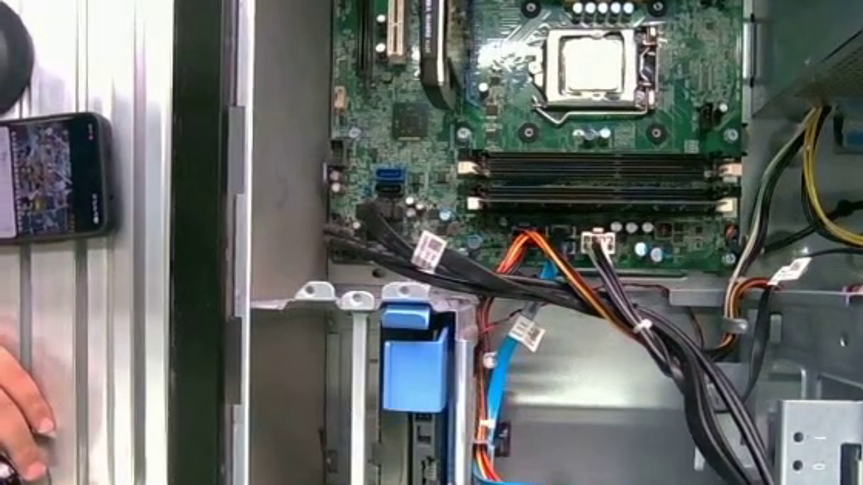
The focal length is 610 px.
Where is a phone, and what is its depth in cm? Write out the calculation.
Pixel: (56, 196)
Endpoints: (52, 115), (57, 238)
Size in the image = sqrt((57 - 52)^2 + (238 - 115)^2) = 123 px
Physical size ≈ 7.9 cm
Distance = focal length * physical size / size in the image = 610 * 7.9 / 123 = 39.2 cm
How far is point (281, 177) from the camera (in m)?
0.299
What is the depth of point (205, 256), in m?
0.214
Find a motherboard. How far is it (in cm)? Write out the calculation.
Pixel: (540, 68)
Endpoints: (333, 90), (741, 95)
Size in the image = sqrt((741 - 333)^2 + (95 - 90)^2) = 408 px
Physical size ≈ 24.4 cm
Distance = focal length * physical size / size in the image = 610 * 24.4 / 408 = 36.5 cm
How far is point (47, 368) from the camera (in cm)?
40.3
